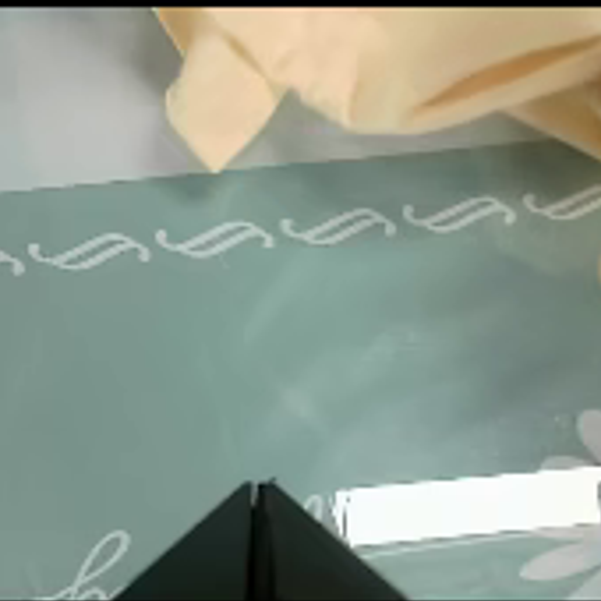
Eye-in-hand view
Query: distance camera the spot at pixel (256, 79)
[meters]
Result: 0.226
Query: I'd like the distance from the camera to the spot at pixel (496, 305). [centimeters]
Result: 26.9
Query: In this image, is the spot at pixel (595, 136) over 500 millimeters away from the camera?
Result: no
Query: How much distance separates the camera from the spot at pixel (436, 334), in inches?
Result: 10.6
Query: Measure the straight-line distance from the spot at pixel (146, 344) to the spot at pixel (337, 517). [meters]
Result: 0.096
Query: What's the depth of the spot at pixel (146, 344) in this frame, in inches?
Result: 10.0
